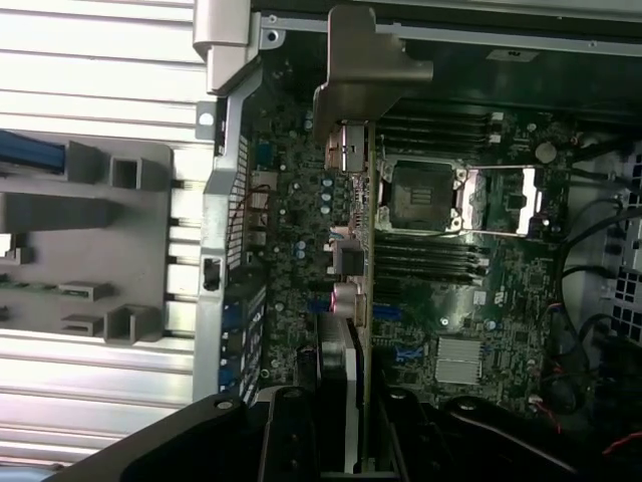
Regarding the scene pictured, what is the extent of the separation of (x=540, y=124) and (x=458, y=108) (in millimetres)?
80

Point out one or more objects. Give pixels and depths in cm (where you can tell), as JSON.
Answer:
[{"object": "CPU socket", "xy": [426, 192], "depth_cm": 38.1}, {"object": "gpu", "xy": [354, 272]}]

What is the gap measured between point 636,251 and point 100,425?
0.538m

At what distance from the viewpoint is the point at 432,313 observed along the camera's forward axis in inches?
15.40

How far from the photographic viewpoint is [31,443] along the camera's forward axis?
1.422 ft

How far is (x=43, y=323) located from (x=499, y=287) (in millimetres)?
474

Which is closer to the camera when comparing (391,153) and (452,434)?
(452,434)

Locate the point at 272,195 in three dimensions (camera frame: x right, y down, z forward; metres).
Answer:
(-0.044, -0.046, 0.363)

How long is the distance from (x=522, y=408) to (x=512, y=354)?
2.25 inches

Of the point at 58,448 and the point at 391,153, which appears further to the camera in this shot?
the point at 58,448

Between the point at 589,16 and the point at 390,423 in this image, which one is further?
the point at 589,16

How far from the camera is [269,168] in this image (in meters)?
0.382

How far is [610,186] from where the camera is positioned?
390mm

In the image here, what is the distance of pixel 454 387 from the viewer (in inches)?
15.58

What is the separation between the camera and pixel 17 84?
0.407 meters

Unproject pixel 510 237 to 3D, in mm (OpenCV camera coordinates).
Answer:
(185, -8, 382)

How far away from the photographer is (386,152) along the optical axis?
380 mm

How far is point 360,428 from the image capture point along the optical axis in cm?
11.8
